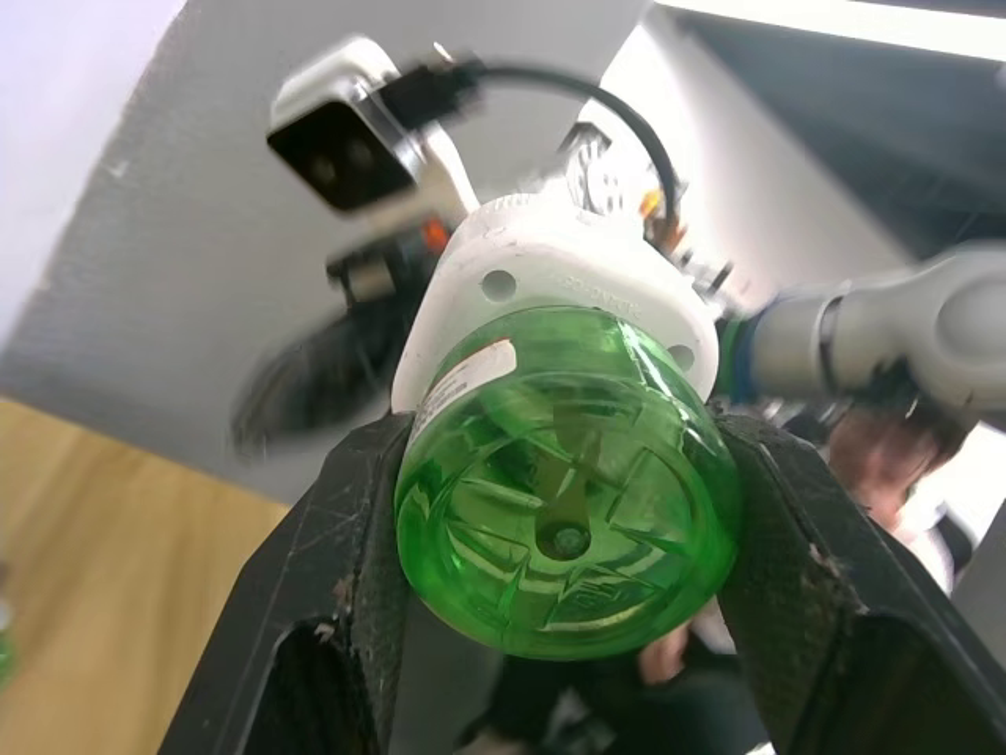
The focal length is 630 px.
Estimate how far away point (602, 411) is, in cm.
7.1
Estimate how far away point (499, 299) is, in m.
0.106
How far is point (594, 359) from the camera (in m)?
0.078
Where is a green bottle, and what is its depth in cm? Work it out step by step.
Pixel: (568, 496)
Edges: (398, 482), (737, 482)
Size in pixels = 737 − 398 = 339 px
Actual size ≈ 4.1 cm
Distance = focal length × actual size ÷ size in pixels = 630 × 4.1 ÷ 339 = 7.6 cm
